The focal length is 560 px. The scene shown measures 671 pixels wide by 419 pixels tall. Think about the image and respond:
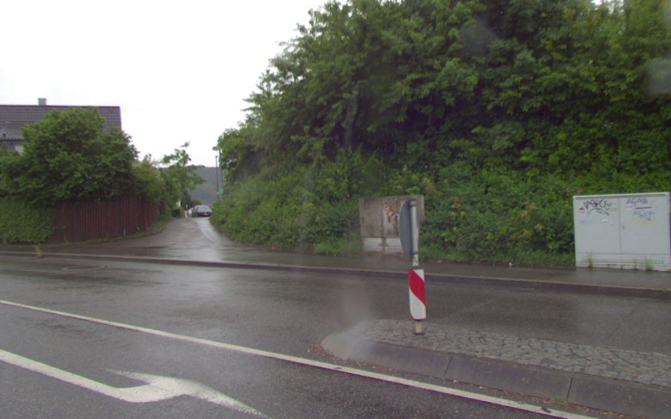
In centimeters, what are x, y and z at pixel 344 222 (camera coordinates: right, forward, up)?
(28, 1617, -34)

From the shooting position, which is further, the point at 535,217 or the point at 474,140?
the point at 474,140

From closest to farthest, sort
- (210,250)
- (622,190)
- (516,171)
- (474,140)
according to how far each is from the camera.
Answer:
(622,190) → (516,171) → (474,140) → (210,250)

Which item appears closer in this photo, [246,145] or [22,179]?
[22,179]

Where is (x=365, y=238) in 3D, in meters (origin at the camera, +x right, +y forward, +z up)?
(0.85, 15.85, -0.81)

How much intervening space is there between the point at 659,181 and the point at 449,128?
5.68 meters

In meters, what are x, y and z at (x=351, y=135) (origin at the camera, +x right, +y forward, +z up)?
(0.53, 18.55, 2.40)

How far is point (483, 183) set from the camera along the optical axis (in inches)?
616

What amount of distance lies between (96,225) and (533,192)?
17348mm

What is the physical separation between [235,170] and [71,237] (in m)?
12.1

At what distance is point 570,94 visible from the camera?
14731 mm

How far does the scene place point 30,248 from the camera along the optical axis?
2262 centimetres

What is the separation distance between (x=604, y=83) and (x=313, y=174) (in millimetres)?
10211

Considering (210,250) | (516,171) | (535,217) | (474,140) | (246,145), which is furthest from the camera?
(246,145)

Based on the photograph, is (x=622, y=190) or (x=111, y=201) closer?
(x=622, y=190)

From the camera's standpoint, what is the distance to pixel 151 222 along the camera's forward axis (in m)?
28.3

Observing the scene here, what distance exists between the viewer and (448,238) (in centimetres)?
1399

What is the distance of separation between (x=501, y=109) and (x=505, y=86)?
2201 mm

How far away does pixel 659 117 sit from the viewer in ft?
46.4

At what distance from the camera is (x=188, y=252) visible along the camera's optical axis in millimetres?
18477

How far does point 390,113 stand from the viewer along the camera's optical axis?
17178 mm

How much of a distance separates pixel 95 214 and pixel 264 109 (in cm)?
814

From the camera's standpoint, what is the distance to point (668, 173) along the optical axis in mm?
13912
